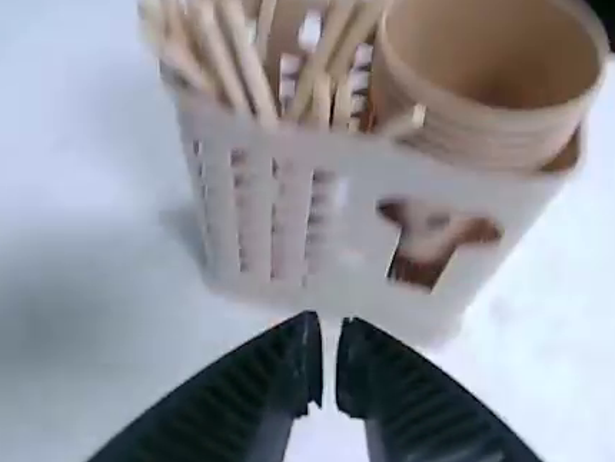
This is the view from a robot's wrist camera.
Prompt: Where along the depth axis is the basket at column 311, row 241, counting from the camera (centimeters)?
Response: 28.0 centimetres.

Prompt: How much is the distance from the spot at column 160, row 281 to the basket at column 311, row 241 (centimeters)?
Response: 11.1 centimetres.

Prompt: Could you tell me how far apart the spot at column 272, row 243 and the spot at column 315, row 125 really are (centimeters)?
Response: 8.6 centimetres.

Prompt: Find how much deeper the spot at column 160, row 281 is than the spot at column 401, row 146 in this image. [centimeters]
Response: 14.2 centimetres.

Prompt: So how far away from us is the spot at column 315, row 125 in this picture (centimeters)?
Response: 21.7 centimetres.

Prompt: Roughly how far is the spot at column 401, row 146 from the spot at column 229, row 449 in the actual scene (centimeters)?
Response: 13.8 centimetres.

